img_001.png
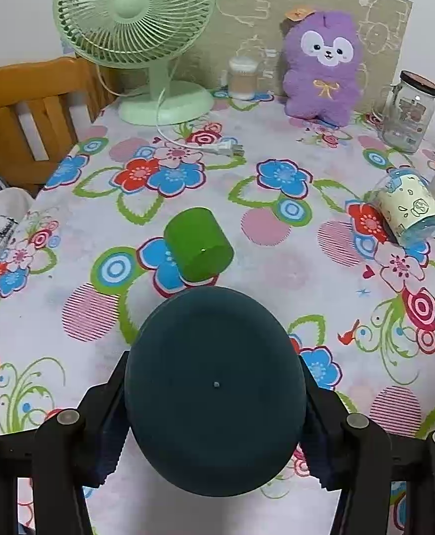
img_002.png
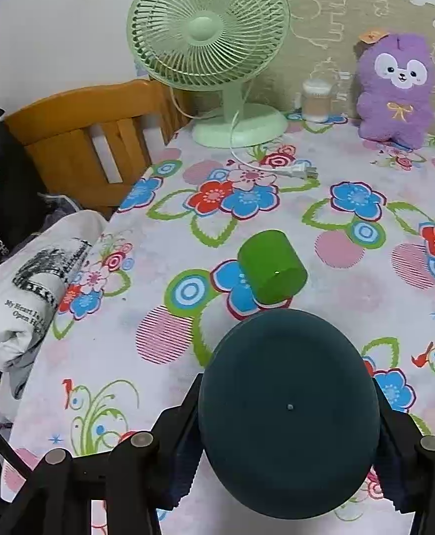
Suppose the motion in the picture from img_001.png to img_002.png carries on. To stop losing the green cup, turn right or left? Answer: right
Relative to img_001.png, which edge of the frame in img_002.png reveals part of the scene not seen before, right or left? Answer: left
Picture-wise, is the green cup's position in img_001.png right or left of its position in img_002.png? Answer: left
